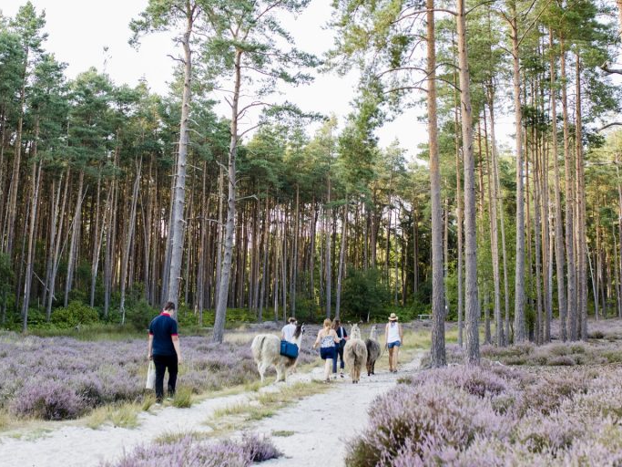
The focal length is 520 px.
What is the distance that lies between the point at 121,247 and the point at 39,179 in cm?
1174

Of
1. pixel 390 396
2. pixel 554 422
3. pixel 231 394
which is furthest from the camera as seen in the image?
pixel 231 394

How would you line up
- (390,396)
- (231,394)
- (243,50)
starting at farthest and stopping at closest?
(243,50), (231,394), (390,396)

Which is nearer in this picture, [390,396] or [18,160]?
[390,396]

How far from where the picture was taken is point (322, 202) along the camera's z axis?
46.7 metres

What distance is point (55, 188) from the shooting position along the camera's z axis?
3440 centimetres

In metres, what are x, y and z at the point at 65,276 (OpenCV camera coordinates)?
(-18.69, 3.29, 38.47)

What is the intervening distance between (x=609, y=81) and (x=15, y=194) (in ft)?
98.7

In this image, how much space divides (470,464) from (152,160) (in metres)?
35.5

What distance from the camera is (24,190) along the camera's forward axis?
119 feet

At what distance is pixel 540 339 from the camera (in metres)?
22.4

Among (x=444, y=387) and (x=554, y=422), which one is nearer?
(x=554, y=422)

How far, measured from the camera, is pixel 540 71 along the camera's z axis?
19294mm

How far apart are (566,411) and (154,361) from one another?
6.46m

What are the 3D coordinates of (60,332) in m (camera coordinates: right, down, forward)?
(-12.70, 5.01, 25.64)

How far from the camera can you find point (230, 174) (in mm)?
20403

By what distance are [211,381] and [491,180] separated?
18650 millimetres

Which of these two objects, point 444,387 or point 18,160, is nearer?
point 444,387

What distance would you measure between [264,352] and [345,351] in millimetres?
2007

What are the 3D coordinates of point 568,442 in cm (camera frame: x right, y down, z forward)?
(191, 156, 395)

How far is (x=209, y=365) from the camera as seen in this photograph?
13.7m

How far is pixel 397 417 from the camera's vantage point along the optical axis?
4.63m

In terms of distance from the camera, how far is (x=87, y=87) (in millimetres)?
31287
